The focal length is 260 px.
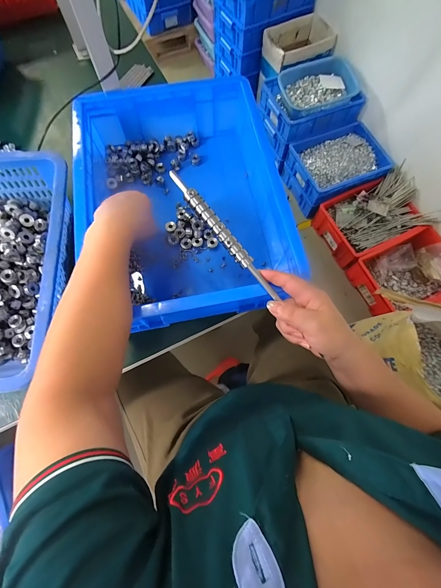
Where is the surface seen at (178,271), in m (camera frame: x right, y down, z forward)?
(-0.073, -0.039, 0.463)

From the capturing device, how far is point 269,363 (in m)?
0.658

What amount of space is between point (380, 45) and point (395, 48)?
0.329 ft

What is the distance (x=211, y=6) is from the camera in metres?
1.447

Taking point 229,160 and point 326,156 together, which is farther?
point 326,156

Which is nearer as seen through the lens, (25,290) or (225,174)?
(25,290)

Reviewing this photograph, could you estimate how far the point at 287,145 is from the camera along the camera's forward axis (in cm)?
131.4

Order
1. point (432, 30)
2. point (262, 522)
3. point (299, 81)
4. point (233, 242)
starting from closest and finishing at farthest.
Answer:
point (262, 522) → point (233, 242) → point (432, 30) → point (299, 81)

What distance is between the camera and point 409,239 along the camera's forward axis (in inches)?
48.30

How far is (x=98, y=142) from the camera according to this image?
499 millimetres

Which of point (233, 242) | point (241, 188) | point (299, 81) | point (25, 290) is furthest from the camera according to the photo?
point (299, 81)

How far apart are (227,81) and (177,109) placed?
102mm

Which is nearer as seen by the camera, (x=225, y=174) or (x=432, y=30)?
(x=225, y=174)

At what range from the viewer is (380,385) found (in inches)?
12.92

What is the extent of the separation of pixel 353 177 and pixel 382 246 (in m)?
0.383

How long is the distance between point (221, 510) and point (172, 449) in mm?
338

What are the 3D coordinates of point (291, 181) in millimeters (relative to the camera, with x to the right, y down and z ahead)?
(374, -596, 1402)

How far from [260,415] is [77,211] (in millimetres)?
368

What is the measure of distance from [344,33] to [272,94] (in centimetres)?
54.8

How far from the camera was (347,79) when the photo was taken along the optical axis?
1.295 m

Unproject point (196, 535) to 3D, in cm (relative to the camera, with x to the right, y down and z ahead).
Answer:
(-1.6, 16.2, 17.8)

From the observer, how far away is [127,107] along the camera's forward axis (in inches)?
18.88

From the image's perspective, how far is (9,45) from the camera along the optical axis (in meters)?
0.650
